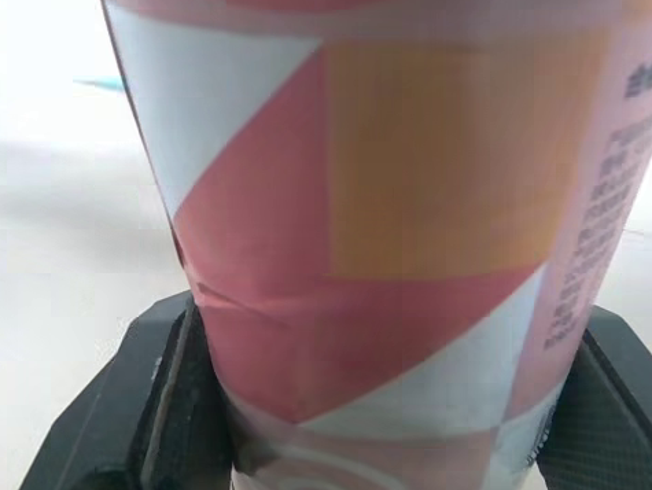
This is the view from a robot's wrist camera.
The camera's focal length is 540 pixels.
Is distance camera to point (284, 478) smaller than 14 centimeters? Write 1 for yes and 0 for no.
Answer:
1
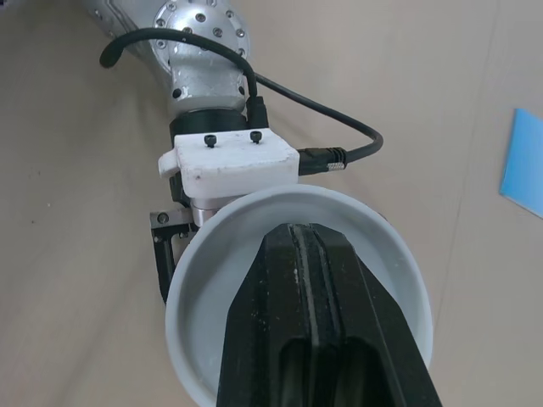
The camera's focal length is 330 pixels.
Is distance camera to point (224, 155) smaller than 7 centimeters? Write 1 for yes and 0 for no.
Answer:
0
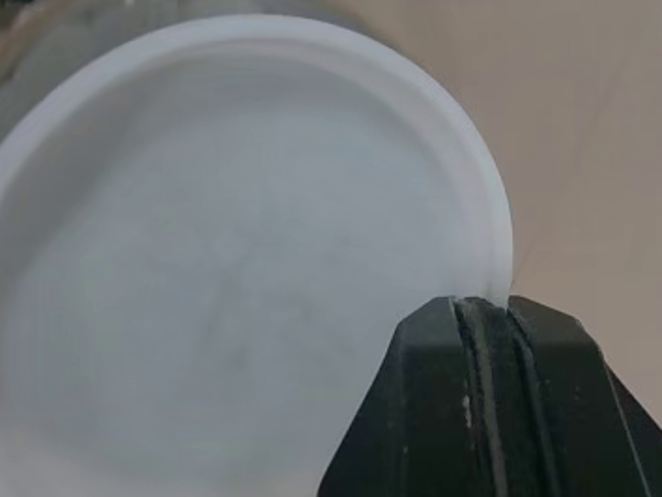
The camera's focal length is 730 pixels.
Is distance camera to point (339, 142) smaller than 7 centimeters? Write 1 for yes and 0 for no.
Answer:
0
